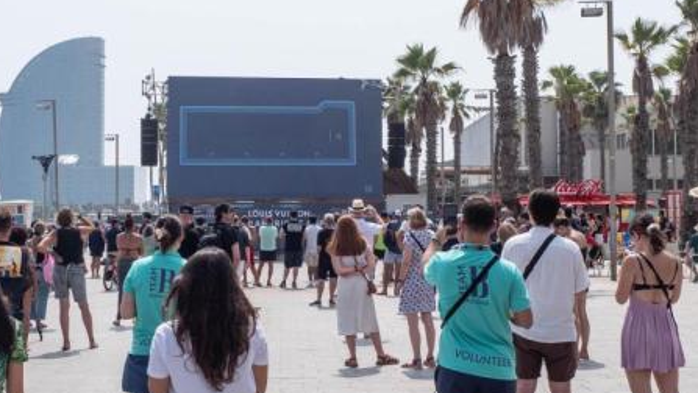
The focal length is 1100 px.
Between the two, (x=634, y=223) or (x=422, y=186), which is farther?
(x=422, y=186)

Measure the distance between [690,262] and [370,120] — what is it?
2324 centimetres

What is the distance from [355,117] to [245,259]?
27858 mm

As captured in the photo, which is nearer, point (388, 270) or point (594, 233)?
point (388, 270)

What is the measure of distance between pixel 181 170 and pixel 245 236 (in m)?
27.0

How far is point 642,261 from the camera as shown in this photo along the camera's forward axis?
7024mm

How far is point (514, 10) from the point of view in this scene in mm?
31309

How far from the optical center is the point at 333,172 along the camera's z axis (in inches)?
1934

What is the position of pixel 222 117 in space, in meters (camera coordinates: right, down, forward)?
(-5.61, -3.49, 48.42)

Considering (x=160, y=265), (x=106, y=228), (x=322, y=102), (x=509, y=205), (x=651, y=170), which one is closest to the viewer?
(x=160, y=265)

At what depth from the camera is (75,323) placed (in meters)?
16.8

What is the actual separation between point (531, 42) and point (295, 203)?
18485 millimetres

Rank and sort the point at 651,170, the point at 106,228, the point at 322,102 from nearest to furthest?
1. the point at 106,228
2. the point at 322,102
3. the point at 651,170

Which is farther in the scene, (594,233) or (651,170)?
(651,170)

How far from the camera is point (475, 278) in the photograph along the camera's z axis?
549 cm

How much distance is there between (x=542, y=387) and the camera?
1017cm

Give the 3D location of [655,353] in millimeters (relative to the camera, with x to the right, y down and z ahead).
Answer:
(1849, 960, 6884)

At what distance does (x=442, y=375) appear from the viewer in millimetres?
5457

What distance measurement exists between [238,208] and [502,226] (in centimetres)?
3019

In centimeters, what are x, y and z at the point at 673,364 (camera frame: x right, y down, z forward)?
(196, 103, 690)

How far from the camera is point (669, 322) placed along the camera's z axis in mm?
6978

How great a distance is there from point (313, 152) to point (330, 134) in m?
1.10

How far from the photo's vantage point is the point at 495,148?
1643 inches
